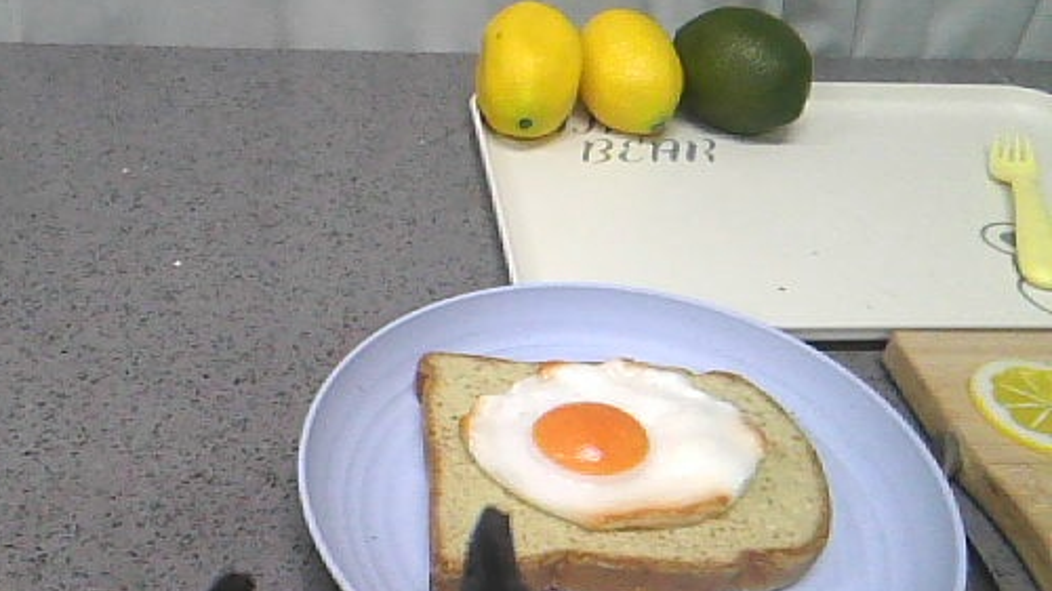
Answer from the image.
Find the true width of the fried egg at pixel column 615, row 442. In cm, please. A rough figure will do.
roughly 10 centimeters

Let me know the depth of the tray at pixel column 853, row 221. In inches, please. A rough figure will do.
roughly 22 inches

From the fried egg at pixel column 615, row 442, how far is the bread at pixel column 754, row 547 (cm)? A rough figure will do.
roughly 6 centimeters

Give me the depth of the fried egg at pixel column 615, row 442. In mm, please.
roughly 361 millimeters

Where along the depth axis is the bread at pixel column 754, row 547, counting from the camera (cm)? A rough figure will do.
roughly 34 centimeters

